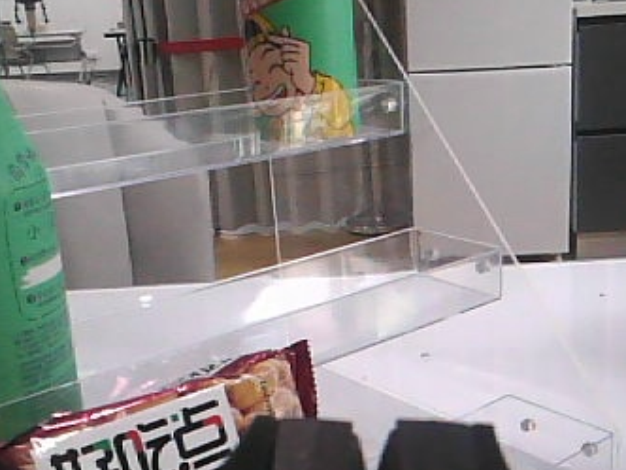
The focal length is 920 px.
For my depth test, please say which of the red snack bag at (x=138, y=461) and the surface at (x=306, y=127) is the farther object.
the surface at (x=306, y=127)

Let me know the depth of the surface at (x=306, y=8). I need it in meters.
0.525 m

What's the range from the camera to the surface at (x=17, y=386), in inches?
14.6 in

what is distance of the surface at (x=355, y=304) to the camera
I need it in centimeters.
47.2 cm

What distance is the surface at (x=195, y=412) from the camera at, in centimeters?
37.2 cm

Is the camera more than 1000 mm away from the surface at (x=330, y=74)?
no

